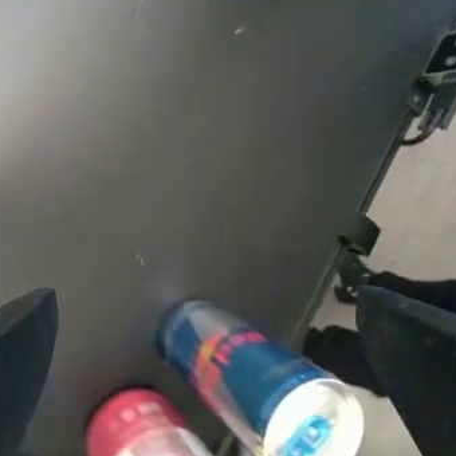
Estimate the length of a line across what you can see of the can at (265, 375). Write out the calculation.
Physical span ≈ 4.7 cm
Endpoints: (231, 429), (284, 347)
Span in pixels = √((284 − 231)² + (429 − 347)²) = 98 px
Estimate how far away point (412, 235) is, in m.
1.499
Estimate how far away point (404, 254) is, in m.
1.494
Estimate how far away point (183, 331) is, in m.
0.275
